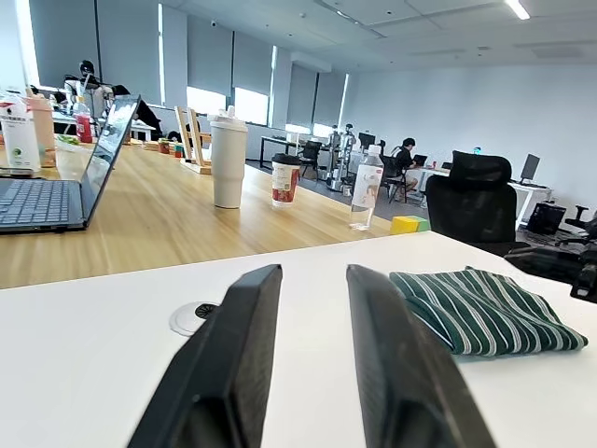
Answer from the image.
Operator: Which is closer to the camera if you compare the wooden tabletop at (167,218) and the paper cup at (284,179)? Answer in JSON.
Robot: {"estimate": "wooden tabletop"}
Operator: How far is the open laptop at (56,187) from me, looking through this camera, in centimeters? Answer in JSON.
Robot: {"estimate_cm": 57.5}
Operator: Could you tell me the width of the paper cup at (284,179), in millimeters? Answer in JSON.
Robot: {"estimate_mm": 68}
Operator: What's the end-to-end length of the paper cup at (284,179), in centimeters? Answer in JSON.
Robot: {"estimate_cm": 13.2}
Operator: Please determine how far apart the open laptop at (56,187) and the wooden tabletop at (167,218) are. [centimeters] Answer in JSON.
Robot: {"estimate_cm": 25.9}
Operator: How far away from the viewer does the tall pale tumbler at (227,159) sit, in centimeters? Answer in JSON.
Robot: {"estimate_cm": 62.5}
